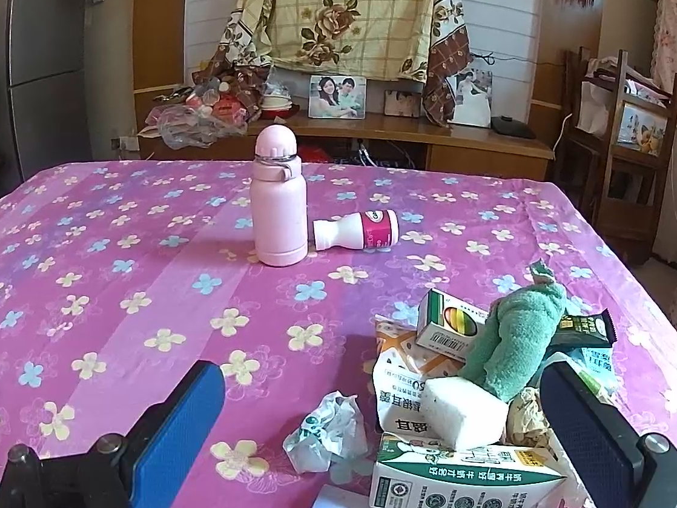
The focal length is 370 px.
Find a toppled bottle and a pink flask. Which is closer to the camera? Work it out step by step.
Toppled bottle: at (358, 229), depth ≈ 48.0 cm
Pink flask: at (278, 198), depth ≈ 41.1 cm
Depths: 41.1 < 48.0
Closer: pink flask
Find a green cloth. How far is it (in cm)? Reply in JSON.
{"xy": [513, 344], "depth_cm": 25.9}
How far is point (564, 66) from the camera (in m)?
1.519
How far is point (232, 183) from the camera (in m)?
0.708
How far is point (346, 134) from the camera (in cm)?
144.7
